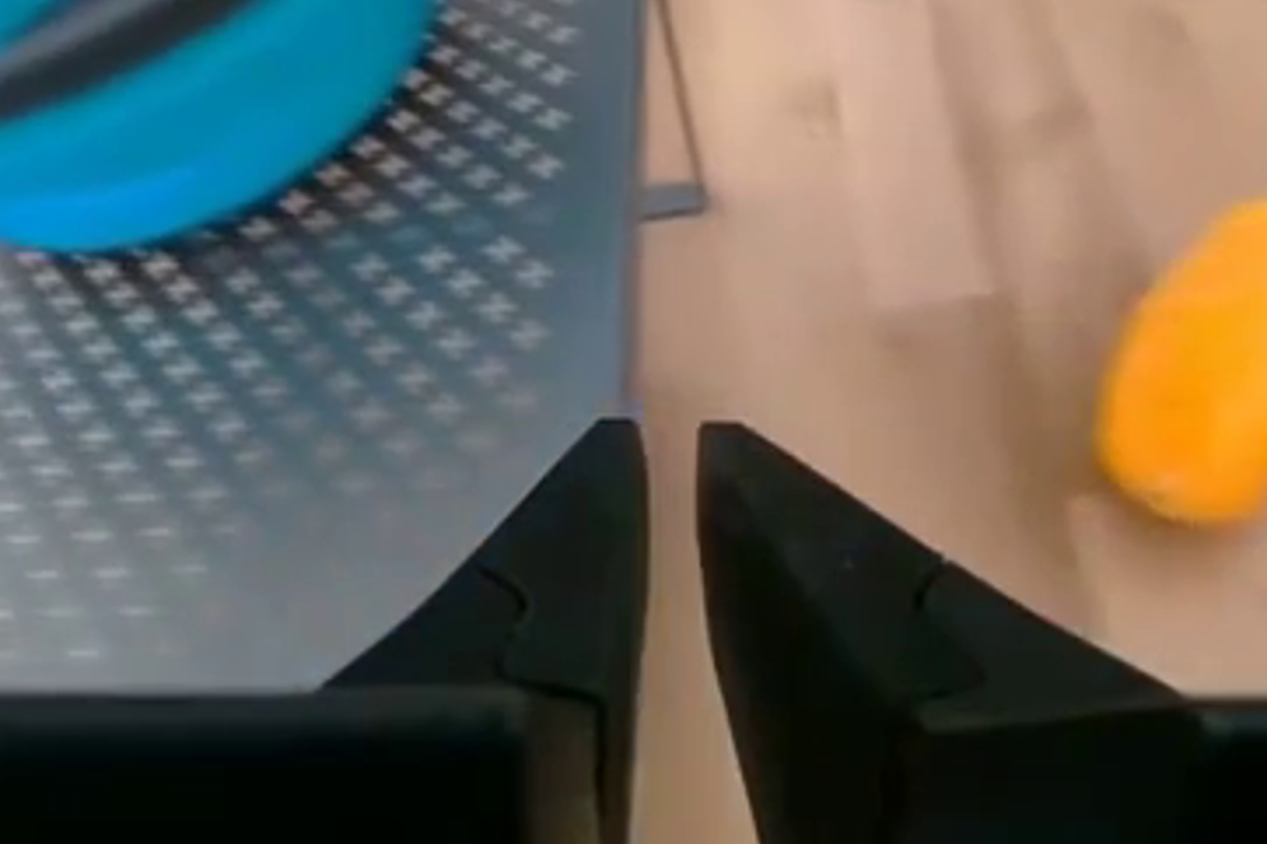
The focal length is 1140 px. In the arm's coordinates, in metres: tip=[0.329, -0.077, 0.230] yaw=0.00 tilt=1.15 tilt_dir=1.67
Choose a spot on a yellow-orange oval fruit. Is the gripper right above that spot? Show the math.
Yellow-orange oval fruit: pixel (1233, 348)
Where the gripper would land: below the picture
Gap right in the picture ≈ 0.137 m
Gap up in the picture ≈ 0.142 m
Picture right, in the arm's axes = (cos(yaw), sin(yaw)) = (cos(0.00), sin(0.00)) = (1.000, 0.000)
Picture up, in the arm's axes = (-sin(yaw), cos(yaw)) = (0.000, 1.000)
Move = gap right × picture right + gap up × picture up = 0.137 × (1.000, 0.000) + 0.142 × (0.000, 1.000) = (0.137, 0.142) m
Target = tip + move = (0.329, -0.077) + (0.137, 0.142) = (0.466, 0.065) m
Distance to move = √(0.137² + 0.142²) = 0.197 m
Lined up (within 0.02 m)? 0.197 ≥ 0.02, so no
